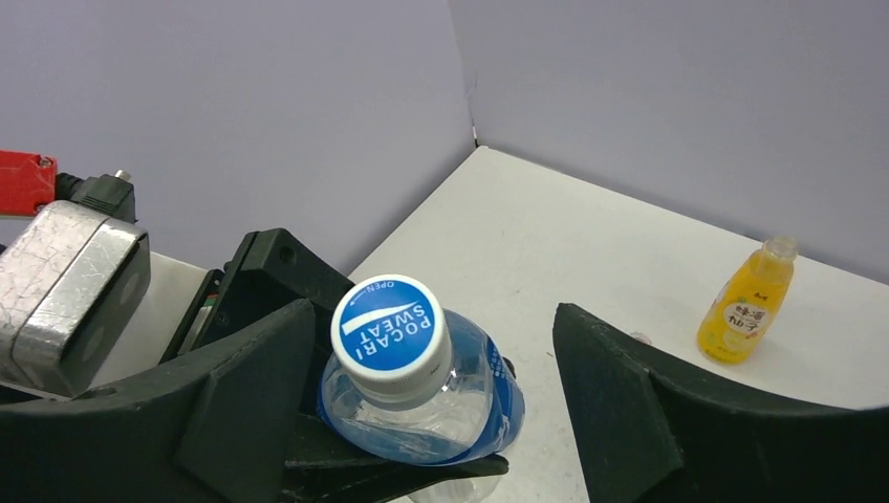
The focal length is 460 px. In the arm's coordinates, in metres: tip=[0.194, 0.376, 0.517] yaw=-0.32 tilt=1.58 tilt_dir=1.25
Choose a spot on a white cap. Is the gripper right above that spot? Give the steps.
White cap: at (390, 337)
Where the gripper would land: below the image
Offset right in the image ~ -0.004 m
Offset up in the image ~ -0.026 m (measured parallel to the ground, though from here the point appears above the landing spot)
Image right, in the arm's axes = (cos(yaw), sin(yaw)) = (cos(-0.32), sin(-0.32)) = (0.949, -0.315)
Image up, in the arm's axes = (-sin(yaw), cos(yaw)) = (0.315, 0.949)
Move = offset right * image right + offset up * image up = -0.004 * (0.949, -0.315) + (-0.026) * (0.315, 0.949) = (-0.012, -0.023) m
Target = tip + move = (0.194, 0.376) + (-0.012, -0.023) = (0.182, 0.353) m
Length of the move = sqrt((-0.012)**2 + (-0.023)**2) = 0.026 m
Lined up (within 0.02 m)? 0.026 >= 0.02, so no
